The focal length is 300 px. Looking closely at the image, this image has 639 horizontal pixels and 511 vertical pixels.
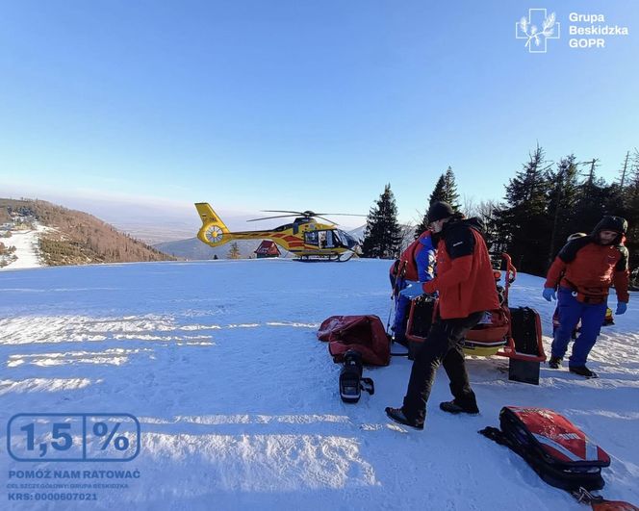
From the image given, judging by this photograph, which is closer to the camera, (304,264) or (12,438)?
(12,438)

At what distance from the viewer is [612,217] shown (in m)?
3.57

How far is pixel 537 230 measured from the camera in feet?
76.7

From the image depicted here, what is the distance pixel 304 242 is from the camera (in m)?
17.6

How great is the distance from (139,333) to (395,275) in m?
4.12

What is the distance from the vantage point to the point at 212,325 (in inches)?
205

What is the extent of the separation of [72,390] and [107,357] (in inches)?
32.9

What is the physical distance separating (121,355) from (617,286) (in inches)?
256

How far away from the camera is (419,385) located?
2.47 m

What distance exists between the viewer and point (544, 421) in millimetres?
2215

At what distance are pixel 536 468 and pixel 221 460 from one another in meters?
2.20

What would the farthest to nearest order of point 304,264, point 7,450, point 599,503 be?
point 304,264
point 7,450
point 599,503

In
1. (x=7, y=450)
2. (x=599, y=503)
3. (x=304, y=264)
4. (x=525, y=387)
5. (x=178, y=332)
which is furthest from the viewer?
(x=304, y=264)

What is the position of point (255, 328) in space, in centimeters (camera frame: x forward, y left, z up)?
(507, 109, -125)

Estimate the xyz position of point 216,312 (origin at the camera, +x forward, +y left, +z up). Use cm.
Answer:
(609, 212, -116)

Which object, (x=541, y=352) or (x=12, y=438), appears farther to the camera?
(x=541, y=352)

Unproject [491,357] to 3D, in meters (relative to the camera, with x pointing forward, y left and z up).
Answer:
(3.97, -2.30, -1.36)

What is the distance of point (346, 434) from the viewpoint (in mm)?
2430

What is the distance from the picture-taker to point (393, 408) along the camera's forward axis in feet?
8.83

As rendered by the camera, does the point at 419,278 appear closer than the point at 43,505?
No

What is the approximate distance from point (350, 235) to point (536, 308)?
38.4 ft

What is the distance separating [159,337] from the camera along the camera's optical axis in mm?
4586

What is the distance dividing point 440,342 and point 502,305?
1450 mm
